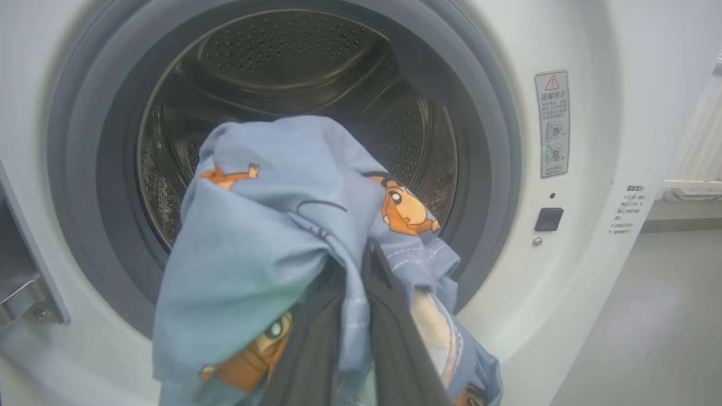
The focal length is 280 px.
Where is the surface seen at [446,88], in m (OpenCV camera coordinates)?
(0.061, -0.082, 0.207)

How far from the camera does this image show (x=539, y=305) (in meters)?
0.276

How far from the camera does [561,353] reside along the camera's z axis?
0.302 m

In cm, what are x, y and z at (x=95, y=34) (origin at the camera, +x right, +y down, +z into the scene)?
(-14.0, -8.9, 14.6)

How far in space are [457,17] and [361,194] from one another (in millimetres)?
149

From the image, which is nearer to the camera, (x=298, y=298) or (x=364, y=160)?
(x=298, y=298)

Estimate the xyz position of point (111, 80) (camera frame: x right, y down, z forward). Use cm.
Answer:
(-13.9, -6.8, 15.5)

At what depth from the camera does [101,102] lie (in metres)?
0.158

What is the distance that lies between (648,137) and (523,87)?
4.58 inches

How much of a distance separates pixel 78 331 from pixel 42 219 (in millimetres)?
96

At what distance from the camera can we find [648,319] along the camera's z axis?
773 millimetres

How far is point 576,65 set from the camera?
7.97 inches

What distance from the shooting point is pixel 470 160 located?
238 mm

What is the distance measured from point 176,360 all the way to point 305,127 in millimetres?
86

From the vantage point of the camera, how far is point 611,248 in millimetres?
254

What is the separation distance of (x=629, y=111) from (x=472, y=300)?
20.0 cm

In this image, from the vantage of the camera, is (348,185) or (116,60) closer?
(348,185)

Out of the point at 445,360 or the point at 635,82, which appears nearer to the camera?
the point at 445,360

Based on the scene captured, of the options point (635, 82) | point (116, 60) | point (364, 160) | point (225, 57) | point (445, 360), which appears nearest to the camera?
point (445, 360)

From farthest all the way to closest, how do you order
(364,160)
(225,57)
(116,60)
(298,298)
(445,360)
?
(225,57)
(116,60)
(364,160)
(445,360)
(298,298)

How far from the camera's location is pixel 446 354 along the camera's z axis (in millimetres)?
102

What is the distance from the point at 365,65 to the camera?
521mm
